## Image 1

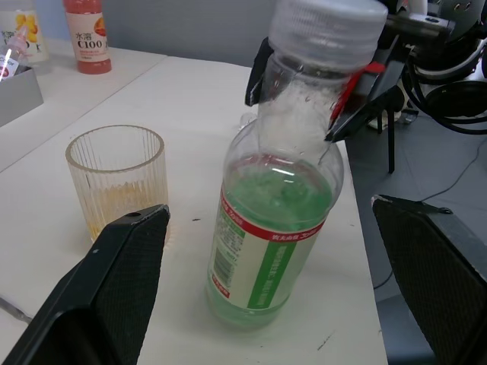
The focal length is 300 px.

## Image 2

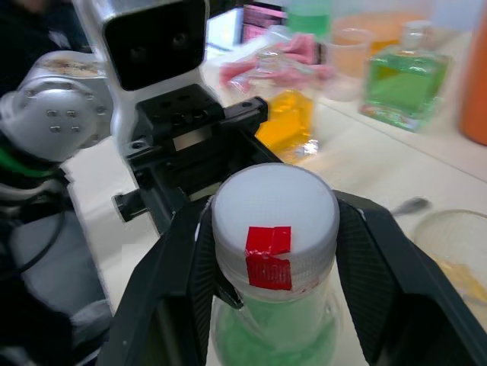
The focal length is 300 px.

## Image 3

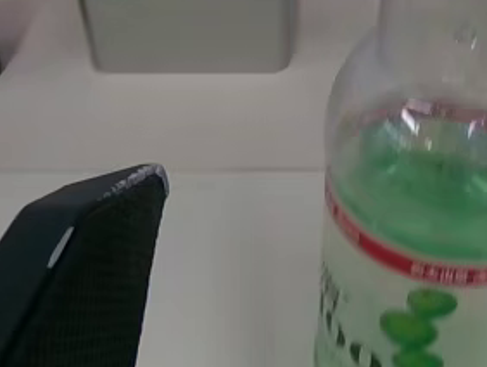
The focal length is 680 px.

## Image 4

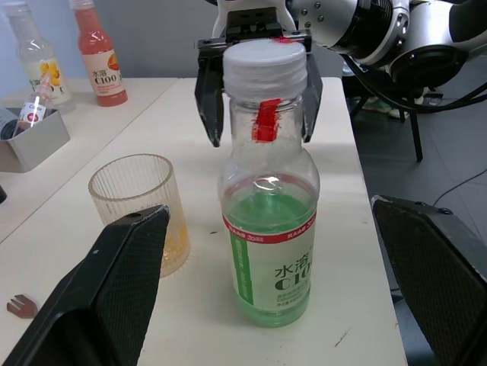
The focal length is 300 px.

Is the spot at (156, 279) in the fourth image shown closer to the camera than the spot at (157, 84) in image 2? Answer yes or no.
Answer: yes
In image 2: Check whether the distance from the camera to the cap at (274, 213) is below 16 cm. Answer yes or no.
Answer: yes
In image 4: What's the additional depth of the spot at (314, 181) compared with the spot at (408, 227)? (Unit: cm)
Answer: 9.2 cm
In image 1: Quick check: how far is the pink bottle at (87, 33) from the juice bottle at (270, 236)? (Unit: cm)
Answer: 55.6 cm
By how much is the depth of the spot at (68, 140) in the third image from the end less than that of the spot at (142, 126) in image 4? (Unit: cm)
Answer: 32.8 cm
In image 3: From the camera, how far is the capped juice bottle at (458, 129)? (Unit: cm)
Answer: 13.4 cm
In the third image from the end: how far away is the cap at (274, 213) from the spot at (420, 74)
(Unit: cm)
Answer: 37.7 cm
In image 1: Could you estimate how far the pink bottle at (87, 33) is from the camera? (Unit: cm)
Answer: 52.8 cm
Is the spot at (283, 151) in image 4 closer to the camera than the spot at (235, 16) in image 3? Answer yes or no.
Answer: yes
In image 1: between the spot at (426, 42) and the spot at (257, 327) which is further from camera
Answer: the spot at (257, 327)
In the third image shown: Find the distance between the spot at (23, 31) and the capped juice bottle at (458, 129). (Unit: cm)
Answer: 32.9 cm
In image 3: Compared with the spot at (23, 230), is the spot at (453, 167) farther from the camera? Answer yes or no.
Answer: yes
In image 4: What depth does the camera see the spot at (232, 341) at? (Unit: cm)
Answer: 21.8 cm
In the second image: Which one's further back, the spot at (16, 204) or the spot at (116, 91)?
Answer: the spot at (16, 204)
